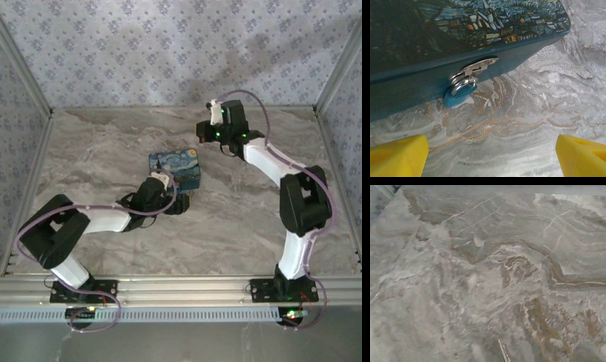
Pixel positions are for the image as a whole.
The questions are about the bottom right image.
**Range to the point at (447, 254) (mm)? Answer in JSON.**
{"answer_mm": 439}

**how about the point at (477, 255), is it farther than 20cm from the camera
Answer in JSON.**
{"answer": true}

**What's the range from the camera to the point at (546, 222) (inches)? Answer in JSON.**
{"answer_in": 14.3}

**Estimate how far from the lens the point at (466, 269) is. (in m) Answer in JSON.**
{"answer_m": 0.397}

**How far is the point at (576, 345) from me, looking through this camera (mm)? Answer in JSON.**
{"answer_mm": 256}

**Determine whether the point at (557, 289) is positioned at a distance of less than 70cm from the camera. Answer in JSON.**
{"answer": true}

